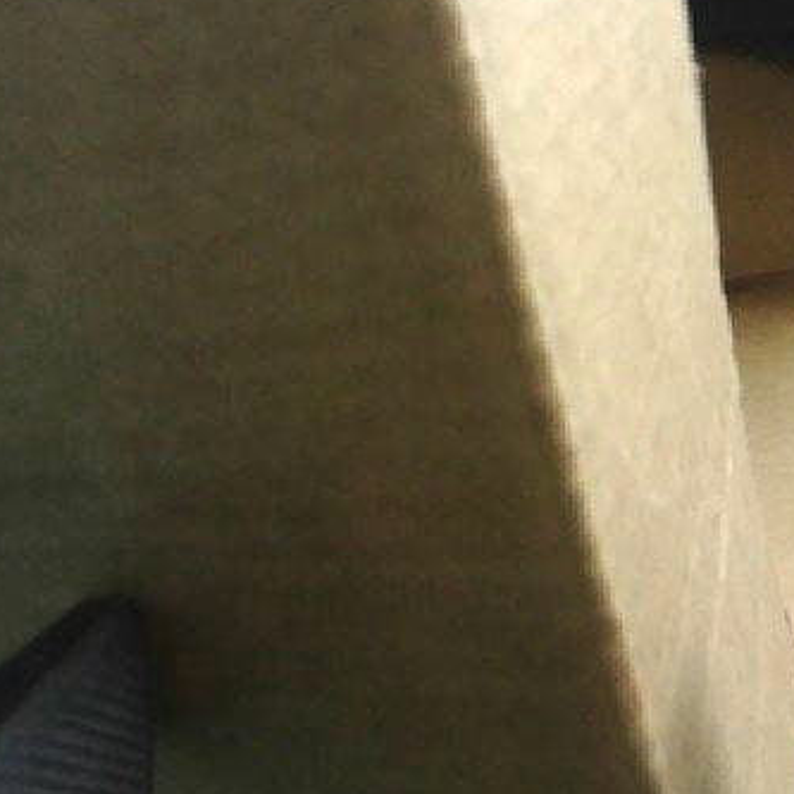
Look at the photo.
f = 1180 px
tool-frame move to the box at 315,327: 1 centimetre to the left, 4 centimetres up, 1 centimetre back.
